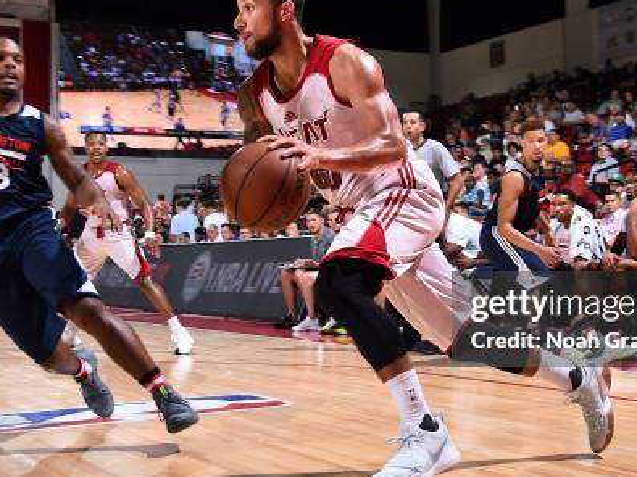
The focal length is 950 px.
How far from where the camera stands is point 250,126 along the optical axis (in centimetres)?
348

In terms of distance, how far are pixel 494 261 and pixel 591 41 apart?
15546 mm

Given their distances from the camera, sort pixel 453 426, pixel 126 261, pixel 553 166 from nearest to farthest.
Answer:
pixel 453 426, pixel 126 261, pixel 553 166

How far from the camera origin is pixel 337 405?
508 centimetres

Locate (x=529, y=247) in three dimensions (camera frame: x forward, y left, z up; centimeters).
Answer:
(544, -122, -5)

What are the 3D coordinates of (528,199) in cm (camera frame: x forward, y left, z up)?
(567, -126, 24)

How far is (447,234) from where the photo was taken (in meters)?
8.66

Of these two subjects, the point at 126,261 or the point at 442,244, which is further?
the point at 442,244

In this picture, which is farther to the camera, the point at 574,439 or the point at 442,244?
the point at 442,244

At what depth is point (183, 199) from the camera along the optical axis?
16.9 m

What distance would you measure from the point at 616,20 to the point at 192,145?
9736 mm

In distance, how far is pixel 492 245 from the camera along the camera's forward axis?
583 centimetres

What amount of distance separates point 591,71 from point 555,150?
6361 millimetres

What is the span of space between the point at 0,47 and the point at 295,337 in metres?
6.14

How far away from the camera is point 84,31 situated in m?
21.4

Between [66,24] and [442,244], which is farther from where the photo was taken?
[66,24]

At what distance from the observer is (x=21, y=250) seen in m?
3.72

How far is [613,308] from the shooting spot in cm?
747

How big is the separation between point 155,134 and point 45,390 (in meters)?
16.1

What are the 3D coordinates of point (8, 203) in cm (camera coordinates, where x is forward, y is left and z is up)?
(379, 121, 14)

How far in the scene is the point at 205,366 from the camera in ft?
23.1

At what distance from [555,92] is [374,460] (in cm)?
1671

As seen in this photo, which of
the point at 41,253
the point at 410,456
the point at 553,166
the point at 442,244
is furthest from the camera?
the point at 553,166
